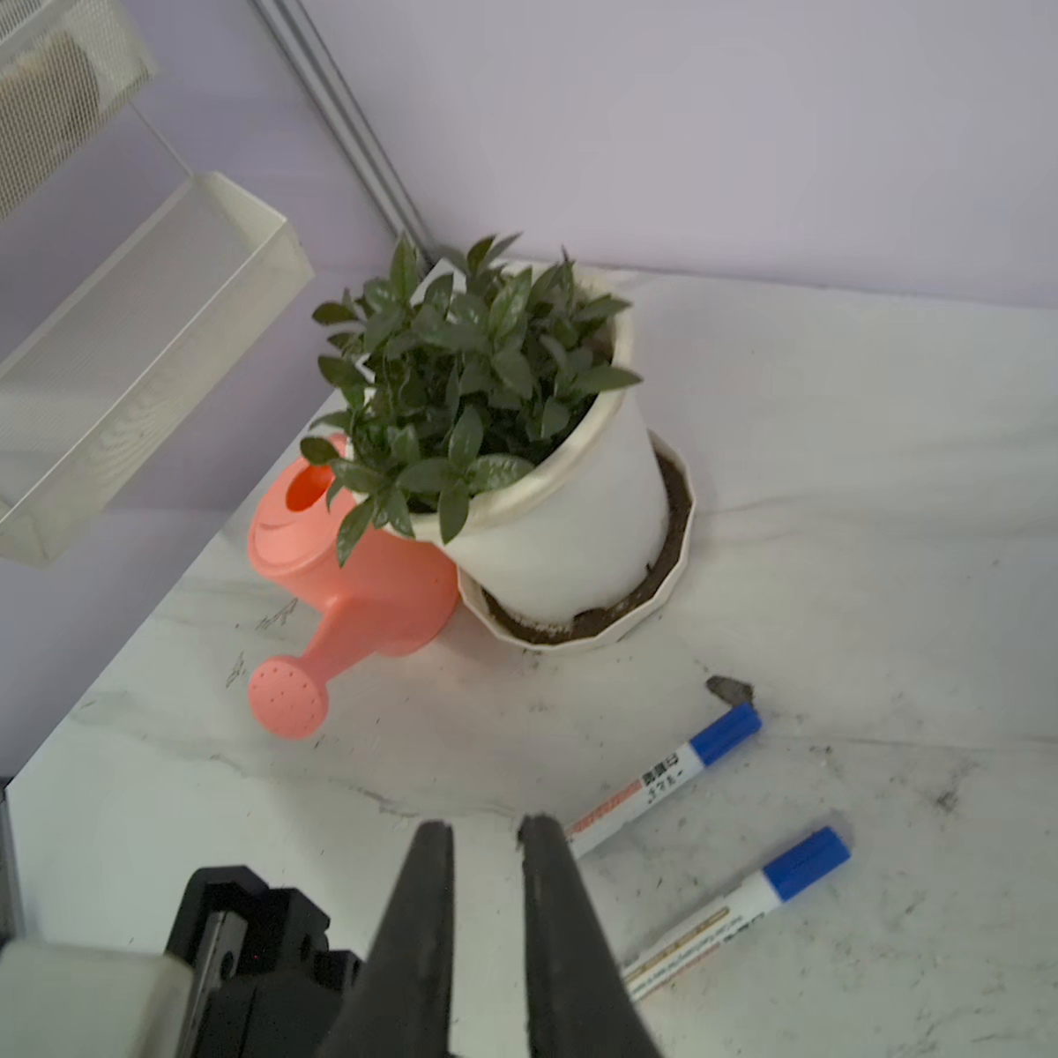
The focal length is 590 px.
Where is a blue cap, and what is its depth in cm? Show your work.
Location: (820, 853)
Edge pixels: (772, 886), (840, 839)
Size in the image = √((840 − 772)² + (886 − 839)²) = 83 px
Real size ≈ 3.3 cm
Depth = focal length × real size ÷ size in the image = 590 × 3.3 ÷ 83 = 23.5 cm
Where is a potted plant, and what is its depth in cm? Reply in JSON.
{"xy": [502, 465], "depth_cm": 22.7}
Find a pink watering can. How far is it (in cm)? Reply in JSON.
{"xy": [384, 600], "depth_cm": 37.5}
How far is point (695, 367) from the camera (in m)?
0.43
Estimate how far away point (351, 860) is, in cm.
36.3
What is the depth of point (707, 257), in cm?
46.5
